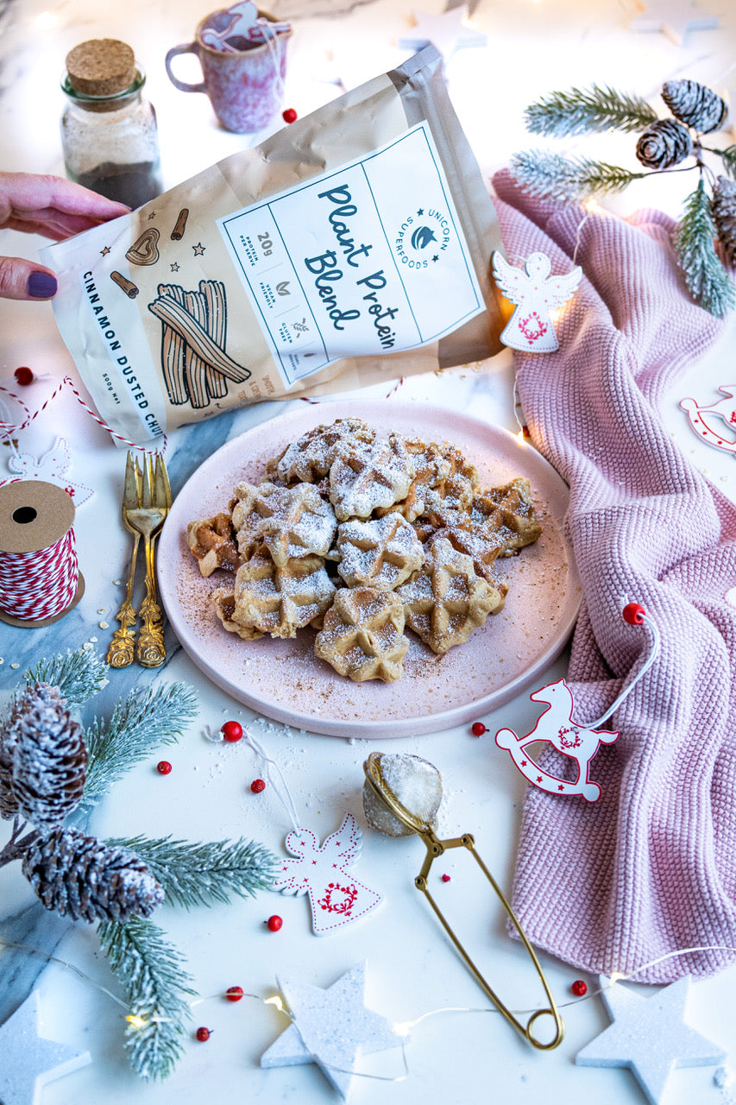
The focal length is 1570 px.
Does the protein powder pouch at pixel [290, 265] measure wider than 5 in across? Reply YES or NO. -> YES
I'd like the real length of the protein powder pouch at pixel [290, 265], please. Measure in inches. Leave out the unit. -> 11.6
How far away from the viewer does the rocking horse ornament at pixel [569, 729] sit? Measure in inches. Leave out the unit. -> 35.2
How wide is the pink ceramic plate at pixel [427, 672] from the gripper's point of view? Measure in inches. Leave out the unit. -> 10.0
Quick one: depth of the gold fork at pixel [127, 612]? Measure in inches. Leave out the unit. -> 38.3
